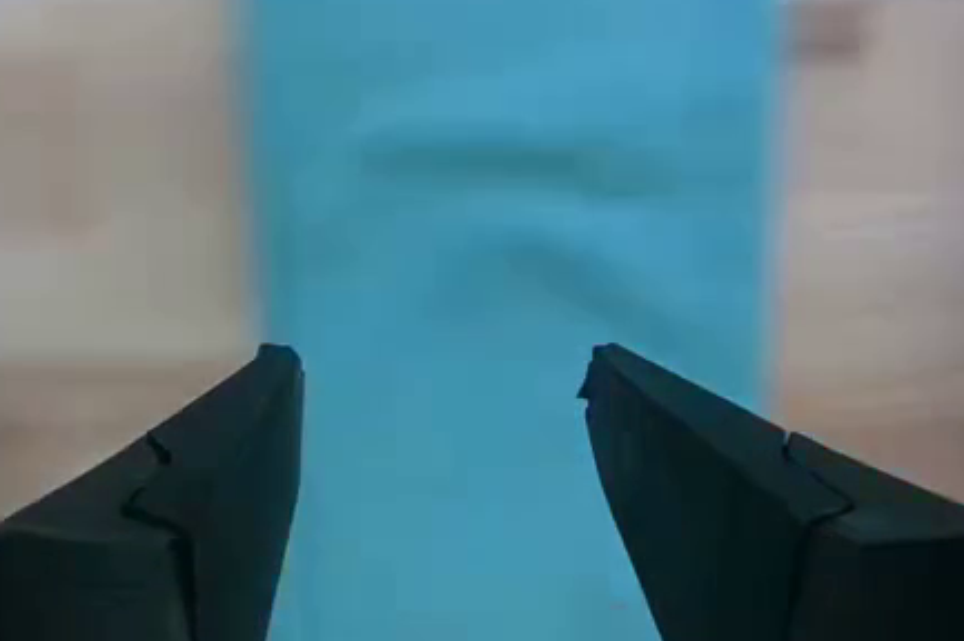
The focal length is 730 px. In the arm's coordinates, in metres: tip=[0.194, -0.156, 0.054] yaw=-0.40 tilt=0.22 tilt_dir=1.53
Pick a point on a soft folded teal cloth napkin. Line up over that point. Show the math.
Soft folded teal cloth napkin: pixel (508, 196)
Spot straight below the gripper: (459, 302)
Offset right in the picture ≈ 0.010 m
Offset up in the picture ≈ 0.024 m
Picture right, in the arm's axes = (cos(yaw), sin(yaw)) = (cos(-0.40), sin(-0.40)) = (0.921, -0.389)
Picture up, in the arm's axes = (-sin(yaw), cos(yaw)) = (0.389, 0.921)
Move = offset right · picture right + offset up · picture up = 0.010 · (0.921, -0.389) + 0.024 · (0.389, 0.921) = (0.019, 0.018) m
Target = tip + move = (0.194, -0.156) + (0.019, 0.018) = (0.213, -0.138) m
Length of the move = √(0.019² + 0.018²) = 0.026 m
Lined up before the move (within 0.02 m)? 0.026 ≥ 0.02, so no
